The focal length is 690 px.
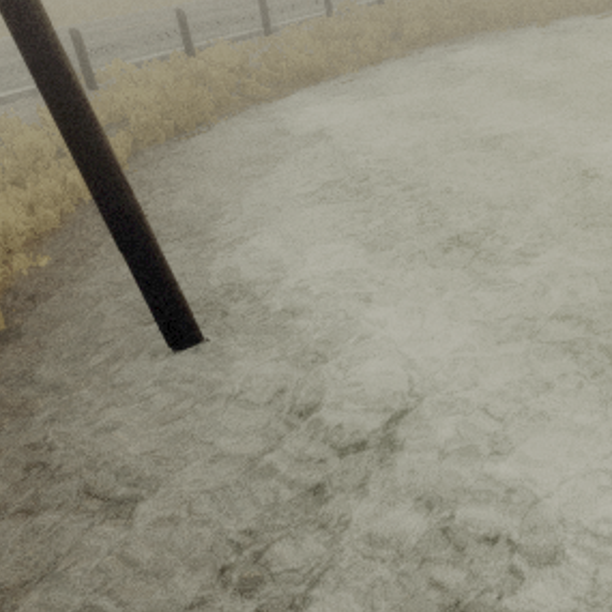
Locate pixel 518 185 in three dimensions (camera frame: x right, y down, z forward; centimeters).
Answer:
(262, -147, 812)

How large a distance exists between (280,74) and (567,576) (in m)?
12.0

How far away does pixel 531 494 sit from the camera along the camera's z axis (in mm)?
3855

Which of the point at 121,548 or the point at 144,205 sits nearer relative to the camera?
the point at 121,548

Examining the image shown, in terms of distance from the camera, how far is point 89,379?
5.66 metres

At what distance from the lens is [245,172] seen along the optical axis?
9.60m

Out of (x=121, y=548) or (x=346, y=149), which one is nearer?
(x=121, y=548)

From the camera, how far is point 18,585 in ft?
13.1

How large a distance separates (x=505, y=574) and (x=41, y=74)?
173 inches

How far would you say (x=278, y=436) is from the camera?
470 cm

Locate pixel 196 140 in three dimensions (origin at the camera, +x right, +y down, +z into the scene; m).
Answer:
(-1.55, -2.51, 11.22)

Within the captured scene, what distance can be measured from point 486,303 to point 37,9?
12.7 ft

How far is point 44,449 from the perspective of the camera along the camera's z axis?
196 inches

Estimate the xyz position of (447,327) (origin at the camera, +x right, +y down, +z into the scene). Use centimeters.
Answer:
(120, 18, 559)

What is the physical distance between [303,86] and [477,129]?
14.8 ft

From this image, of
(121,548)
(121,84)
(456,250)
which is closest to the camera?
(121,548)

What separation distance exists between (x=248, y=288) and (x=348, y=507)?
3026 mm

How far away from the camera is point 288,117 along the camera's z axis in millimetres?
11967

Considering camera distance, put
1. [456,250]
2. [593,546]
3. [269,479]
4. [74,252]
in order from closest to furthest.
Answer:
[593,546], [269,479], [456,250], [74,252]

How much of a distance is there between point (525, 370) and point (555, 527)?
1.52 metres

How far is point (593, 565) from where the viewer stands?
11.0 feet

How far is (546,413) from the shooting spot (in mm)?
4465

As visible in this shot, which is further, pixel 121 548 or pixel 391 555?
pixel 121 548
